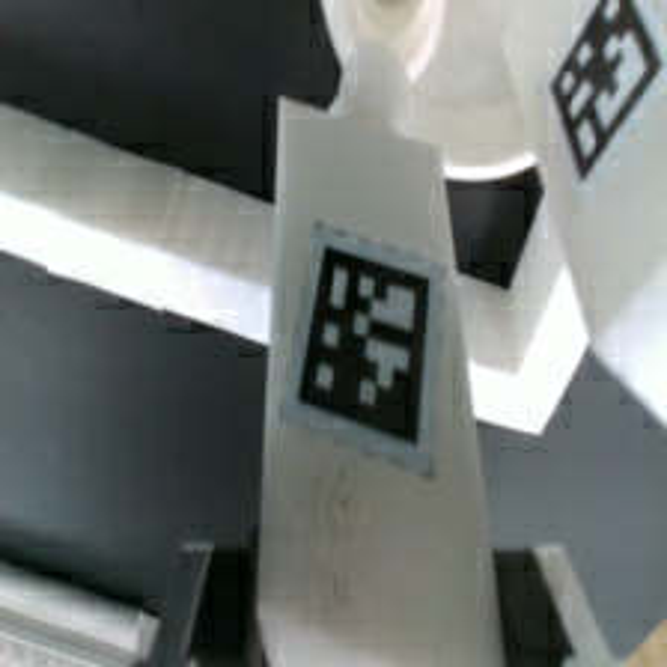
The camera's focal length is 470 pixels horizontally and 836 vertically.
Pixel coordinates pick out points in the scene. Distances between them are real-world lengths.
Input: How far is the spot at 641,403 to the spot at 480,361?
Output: about 4.1 in
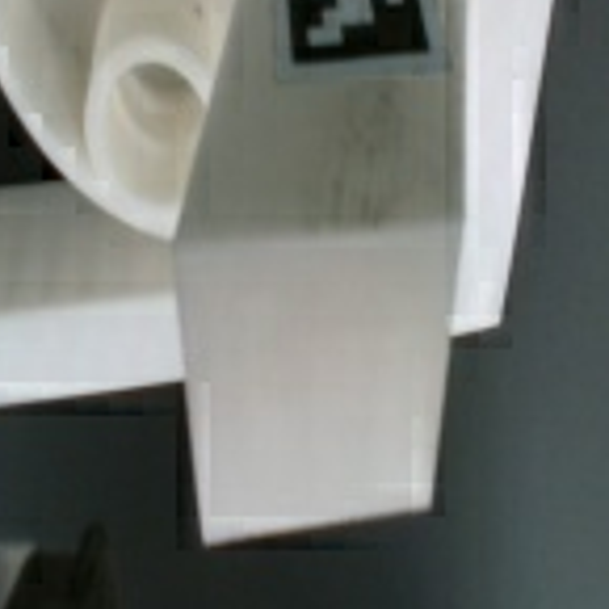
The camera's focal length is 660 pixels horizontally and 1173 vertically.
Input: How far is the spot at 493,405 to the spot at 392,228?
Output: about 7.6 in
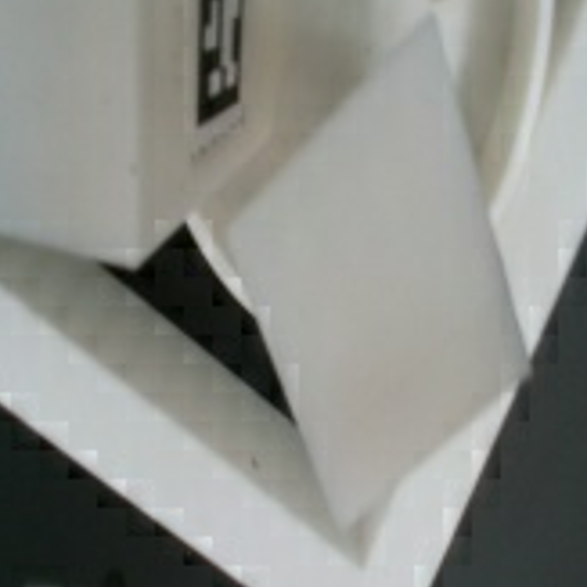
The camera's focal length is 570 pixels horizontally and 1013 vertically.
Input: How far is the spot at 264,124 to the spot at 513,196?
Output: about 2.6 in
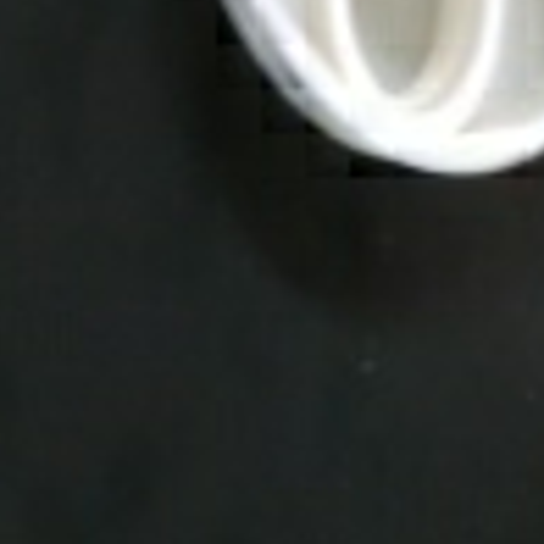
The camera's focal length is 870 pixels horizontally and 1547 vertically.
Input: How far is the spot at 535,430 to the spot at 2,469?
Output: about 4.4 in
